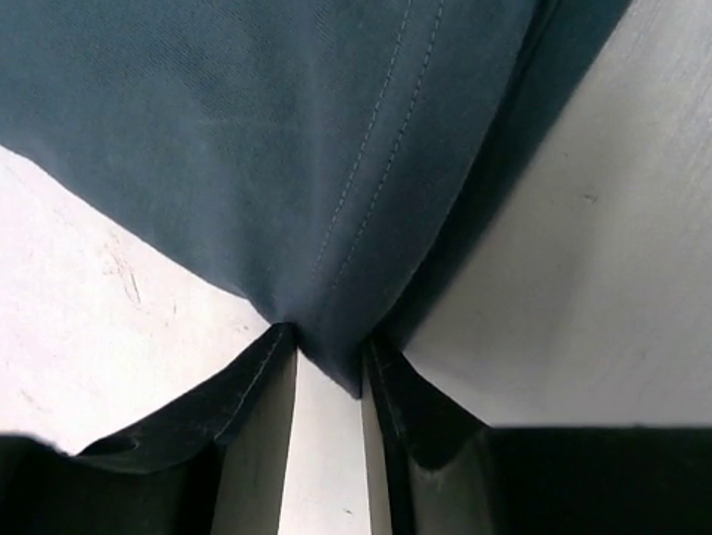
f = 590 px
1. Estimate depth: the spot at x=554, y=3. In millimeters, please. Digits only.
100
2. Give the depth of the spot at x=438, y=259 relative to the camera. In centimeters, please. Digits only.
13.5
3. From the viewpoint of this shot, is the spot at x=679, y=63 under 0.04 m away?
No
